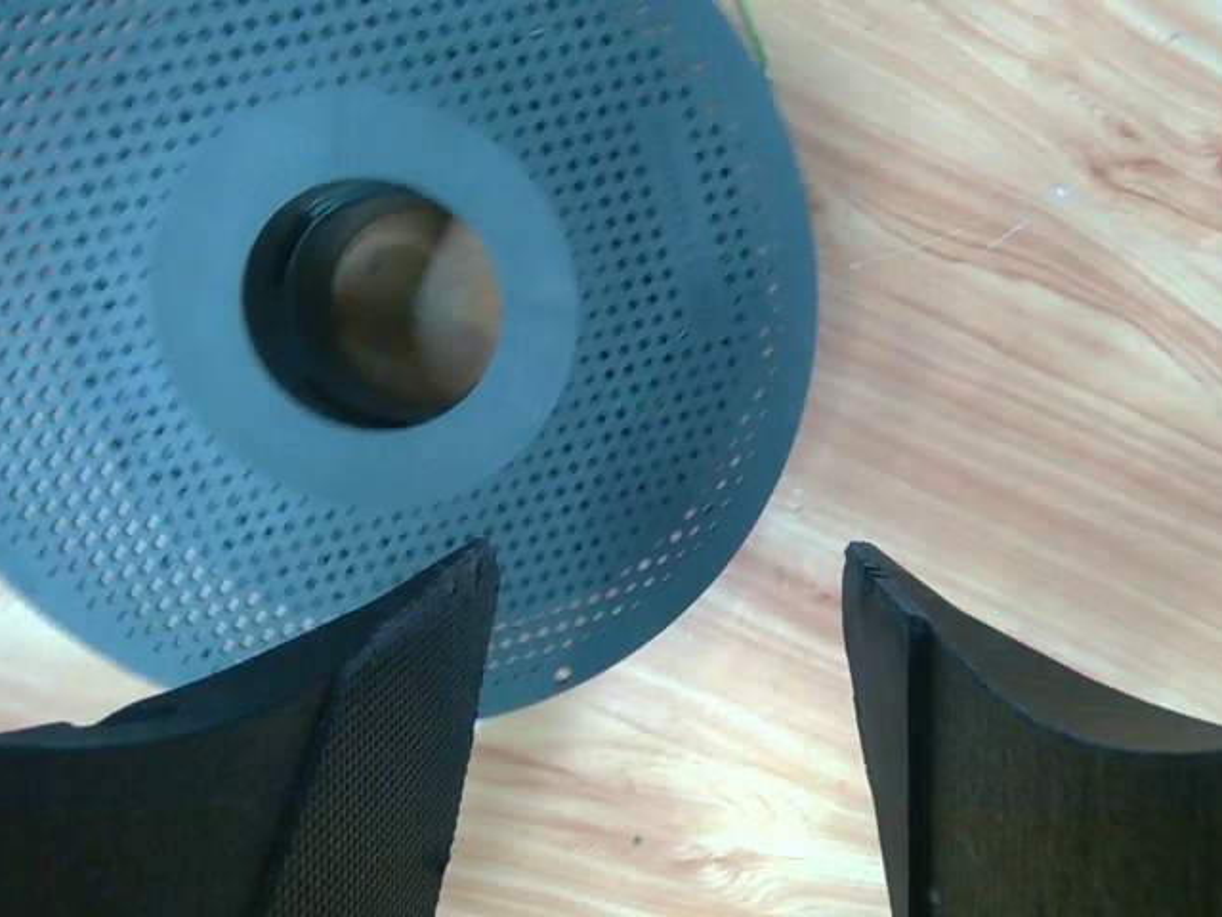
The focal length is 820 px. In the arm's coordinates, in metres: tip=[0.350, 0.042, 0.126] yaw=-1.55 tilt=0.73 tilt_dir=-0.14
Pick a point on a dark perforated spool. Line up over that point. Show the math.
Dark perforated spool: at (197, 516)
Going straight down, the gripper lands at: (651, 508)
Gap right in the image ~ -0.100 m
Gap up in the image ~ 0.001 m
Image right, in the arm's axes = (cos(yaw), sin(yaw)) = (cos(-1.55), sin(-1.55)) = (0.021, -1.000)
Image up, in the arm's axes = (-sin(yaw), cos(yaw)) = (1.000, 0.021)
Move = gap right * image right + gap up * image up = -0.100 * (0.021, -1.000) + 0.001 * (1.000, 0.021) = (-0.001, 0.100) m
Target = tip + move = (0.350, 0.042) + (-0.001, 0.100) = (0.349, 0.142) m
Length of the move = sqrt((-0.001)**2 + 0.100**2) = 0.100 m
Already lined up (within 0.02 m)? 0.100 >= 0.02, so no
